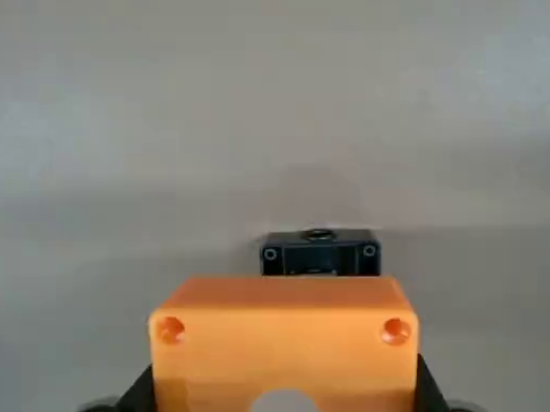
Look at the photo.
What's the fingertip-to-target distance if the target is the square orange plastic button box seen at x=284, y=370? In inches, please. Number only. 1.6
